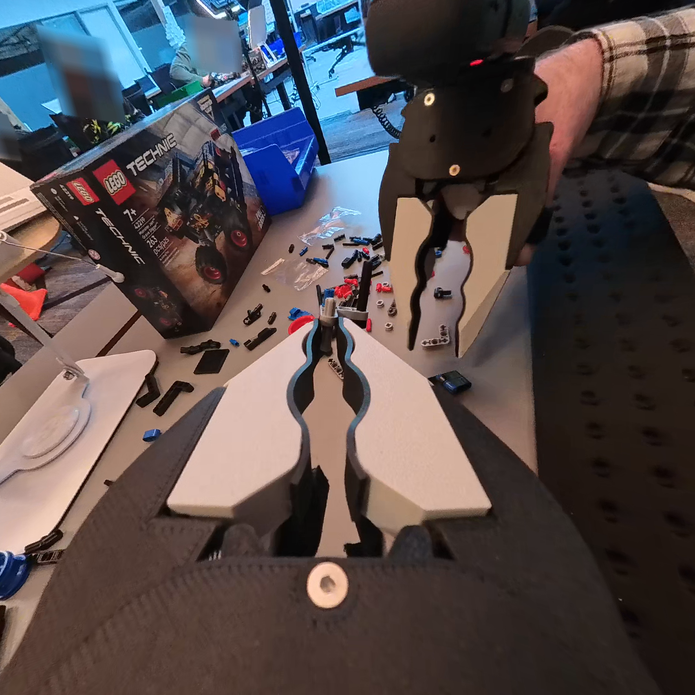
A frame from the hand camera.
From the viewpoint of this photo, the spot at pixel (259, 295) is forty-two centimetres away.
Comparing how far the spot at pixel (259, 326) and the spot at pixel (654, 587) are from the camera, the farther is the spot at pixel (259, 326).
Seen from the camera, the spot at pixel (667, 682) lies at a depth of twelve centimetres.
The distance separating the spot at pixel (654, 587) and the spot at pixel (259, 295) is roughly forty centimetres.
